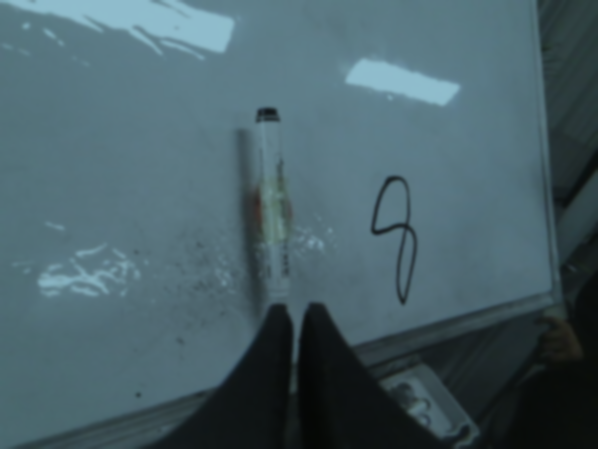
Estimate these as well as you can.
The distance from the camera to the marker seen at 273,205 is twelve inches.
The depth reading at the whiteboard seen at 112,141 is ten inches.
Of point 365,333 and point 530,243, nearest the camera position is point 365,333.
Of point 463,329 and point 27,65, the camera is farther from point 463,329.
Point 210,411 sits three inches from the camera.
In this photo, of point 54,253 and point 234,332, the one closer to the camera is point 54,253.
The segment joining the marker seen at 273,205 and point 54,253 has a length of five inches.
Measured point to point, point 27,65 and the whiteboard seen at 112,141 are two inches apart.
